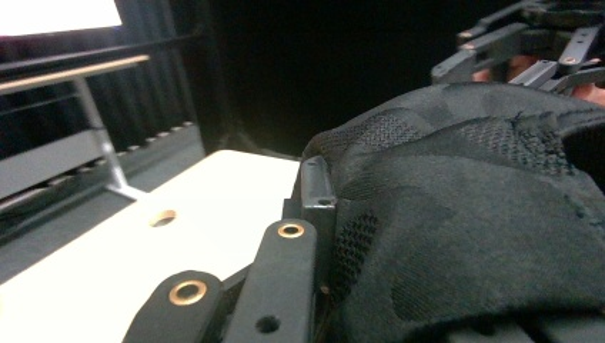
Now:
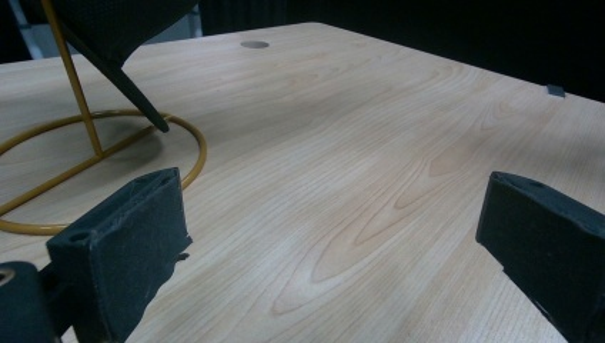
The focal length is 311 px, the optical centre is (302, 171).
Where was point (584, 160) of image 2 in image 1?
hidden
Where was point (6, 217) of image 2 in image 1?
out of view
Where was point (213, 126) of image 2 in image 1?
out of view
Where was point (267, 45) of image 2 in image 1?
[174, 215]
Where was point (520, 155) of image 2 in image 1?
hidden
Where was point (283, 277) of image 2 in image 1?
out of view
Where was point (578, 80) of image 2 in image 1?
hidden
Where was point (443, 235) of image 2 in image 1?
out of view
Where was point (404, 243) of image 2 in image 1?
out of view
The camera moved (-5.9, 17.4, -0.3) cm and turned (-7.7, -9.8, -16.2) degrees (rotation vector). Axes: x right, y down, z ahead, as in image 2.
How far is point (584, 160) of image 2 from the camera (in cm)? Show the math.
Match in image 1: hidden, so can't triangulate
Estimated depth ≈ 29.9 cm
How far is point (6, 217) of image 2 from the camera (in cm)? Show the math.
Match in image 1: out of view, so can't triangulate
Estimated depth ≈ 18.9 cm
